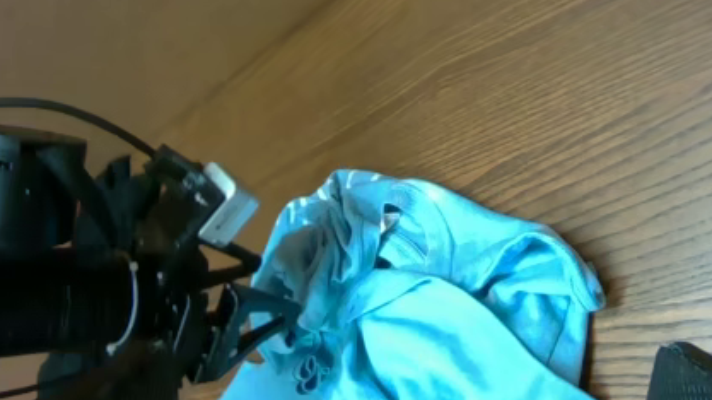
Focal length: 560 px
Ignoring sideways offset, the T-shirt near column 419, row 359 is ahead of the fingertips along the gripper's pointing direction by 8.9 in.
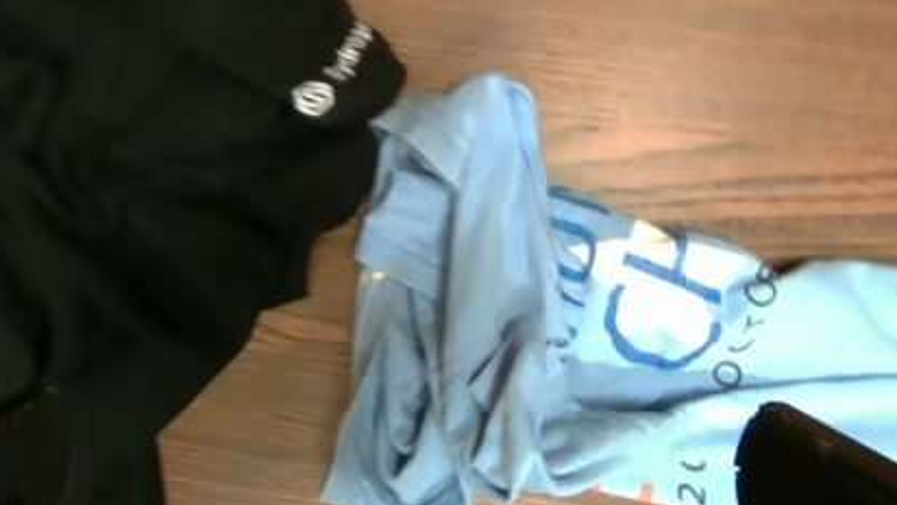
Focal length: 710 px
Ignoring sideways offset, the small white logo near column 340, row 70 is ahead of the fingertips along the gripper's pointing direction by 10.5 in.
